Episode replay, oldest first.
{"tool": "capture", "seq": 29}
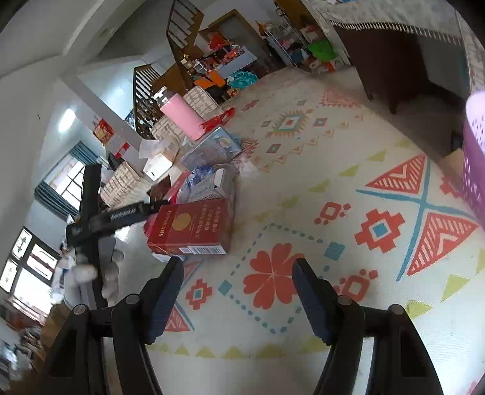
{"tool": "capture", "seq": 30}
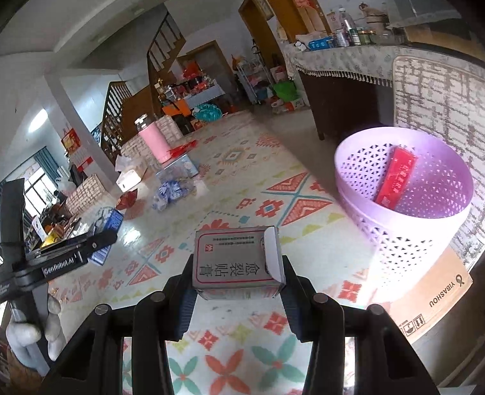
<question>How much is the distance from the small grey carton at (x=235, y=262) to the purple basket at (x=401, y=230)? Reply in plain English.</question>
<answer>About 0.5 feet apart.</answer>
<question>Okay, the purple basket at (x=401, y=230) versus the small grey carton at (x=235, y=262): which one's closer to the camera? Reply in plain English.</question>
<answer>The small grey carton sits closer.</answer>
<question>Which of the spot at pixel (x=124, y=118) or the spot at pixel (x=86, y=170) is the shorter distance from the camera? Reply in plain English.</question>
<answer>Looks like the spot at pixel (x=86, y=170).</answer>
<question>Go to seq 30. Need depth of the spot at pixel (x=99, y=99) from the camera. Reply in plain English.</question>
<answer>That's 12.4 feet.</answer>
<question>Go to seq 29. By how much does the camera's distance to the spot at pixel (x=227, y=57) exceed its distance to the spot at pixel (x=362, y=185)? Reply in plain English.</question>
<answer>That's about 7.5 feet.</answer>
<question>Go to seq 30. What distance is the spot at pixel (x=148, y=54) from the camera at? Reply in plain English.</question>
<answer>The spot at pixel (x=148, y=54) sits about 11.7 feet away.</answer>
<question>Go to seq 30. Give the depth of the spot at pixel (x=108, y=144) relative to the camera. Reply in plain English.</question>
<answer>That's 10.1 feet.</answer>
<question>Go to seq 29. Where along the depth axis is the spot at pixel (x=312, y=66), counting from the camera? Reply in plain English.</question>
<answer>About 7.6 feet from the camera.</answer>
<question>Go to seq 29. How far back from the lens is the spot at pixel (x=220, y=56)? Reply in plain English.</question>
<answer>Its depth is about 8.4 feet.</answer>
